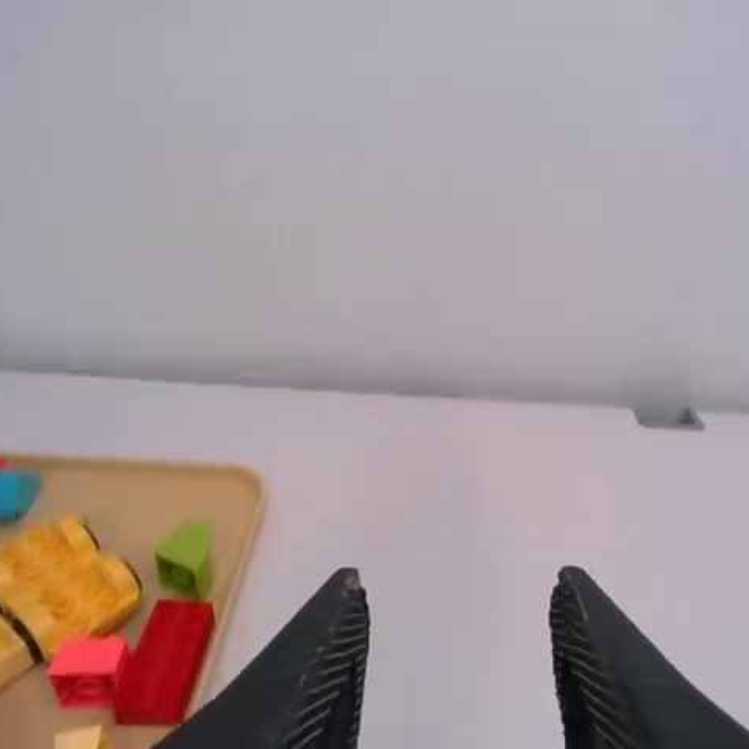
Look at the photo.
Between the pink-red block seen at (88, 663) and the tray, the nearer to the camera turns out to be the pink-red block.
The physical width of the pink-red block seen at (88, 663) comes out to 3.4 centimeters.
